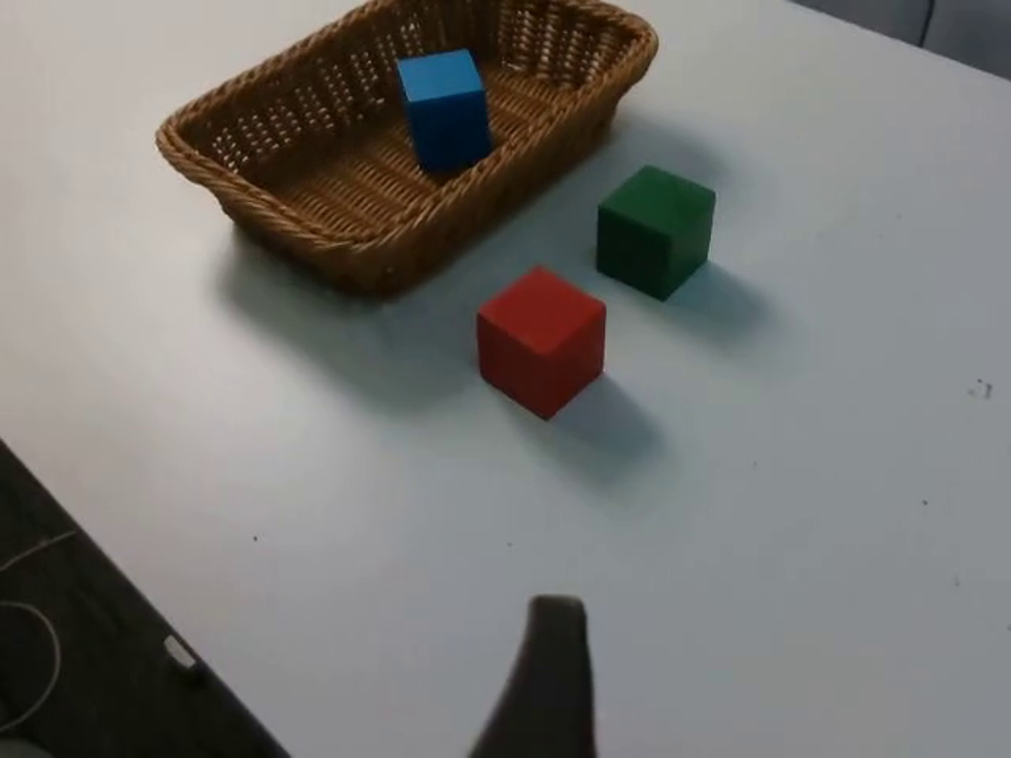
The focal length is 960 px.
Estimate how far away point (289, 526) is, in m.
0.477
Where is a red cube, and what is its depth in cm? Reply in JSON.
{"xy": [539, 327], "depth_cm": 49.2}
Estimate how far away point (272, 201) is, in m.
0.548
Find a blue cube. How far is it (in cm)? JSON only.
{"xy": [444, 90], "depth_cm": 61.9}
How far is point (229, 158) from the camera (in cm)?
63.3
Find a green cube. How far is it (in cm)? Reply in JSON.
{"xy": [654, 221], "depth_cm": 54.8}
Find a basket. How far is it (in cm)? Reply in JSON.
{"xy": [300, 149], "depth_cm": 67.0}
